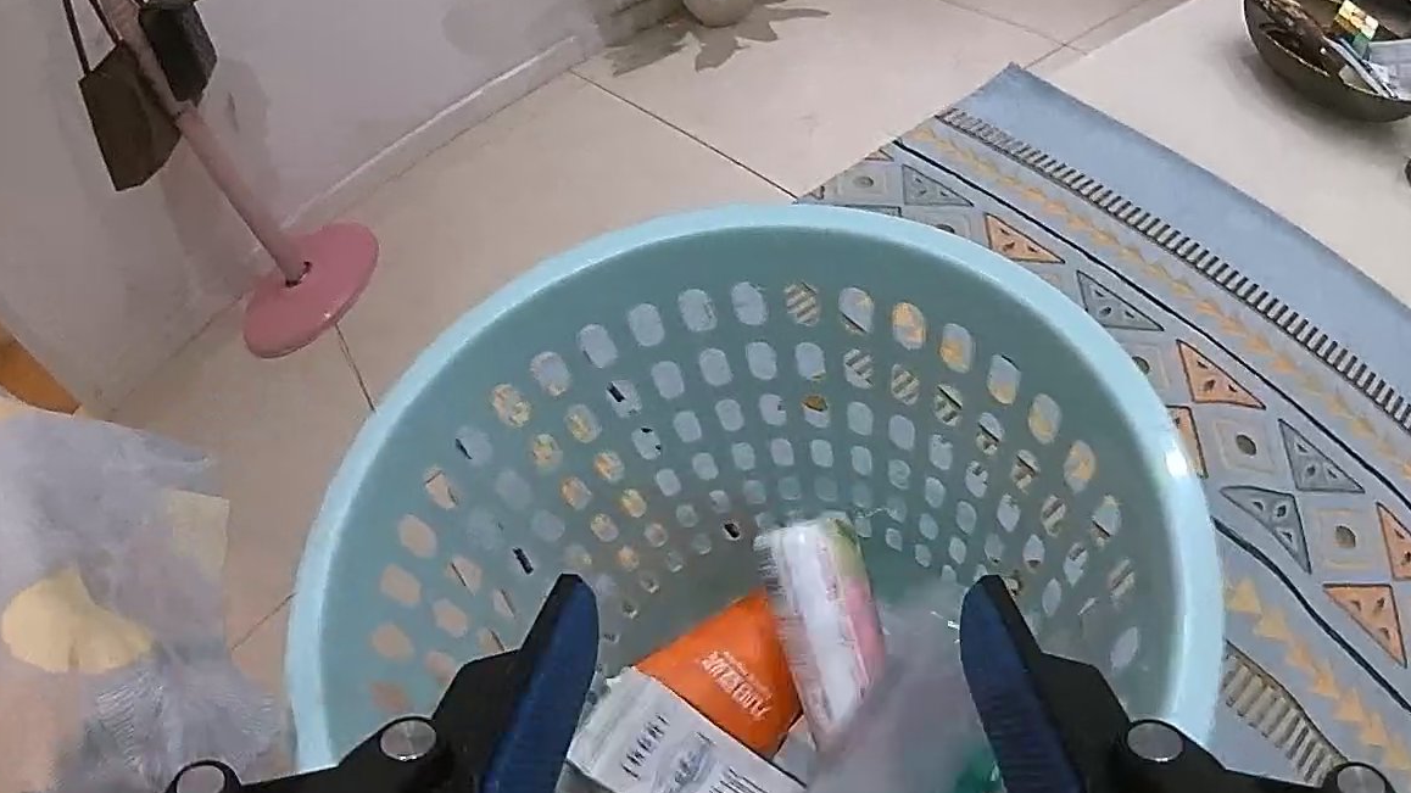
**Question:** Which way across the photo must the orange packet near [728, 670] be dragged so that it reaches the light blue perforated basket near [496, 475]? Answer right or left.
**Answer:** left

**Question:** The location of the white carton near [691, 780]: how do I move the pale tube near [825, 609] there, using the camera's left/right, up/down and forward/back? Give it in cm.
**Answer:** left: 5.9 centimetres, down: 7.4 centimetres, back: 2.6 centimetres

**Question:** Can you confirm whether the pale tube near [825, 609] is narrower than 6 centimetres? Reply YES or NO.
**Answer:** YES

**Question:** If the dark bowl near [1337, 49] had to go to where the white carton near [691, 780] is, what would the move be in the camera's left/right, up/down and forward/back directions? Give it in cm.
**Answer:** left: 65.4 centimetres, down: 56.6 centimetres, back: 29.4 centimetres

**Question:** In the image, should the light blue perforated basket near [496, 475] move up or down to reach the orange packet near [728, 670]?
**Answer:** down

